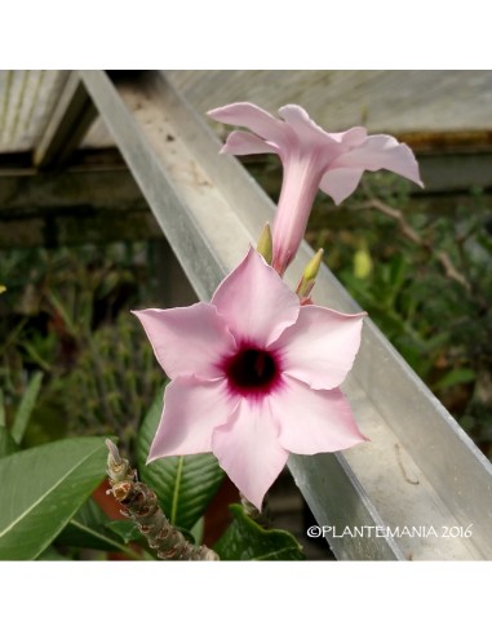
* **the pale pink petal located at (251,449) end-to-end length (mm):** 29
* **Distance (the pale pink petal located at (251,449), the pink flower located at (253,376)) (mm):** 23
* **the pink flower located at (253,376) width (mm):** 59
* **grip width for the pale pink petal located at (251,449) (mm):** 18
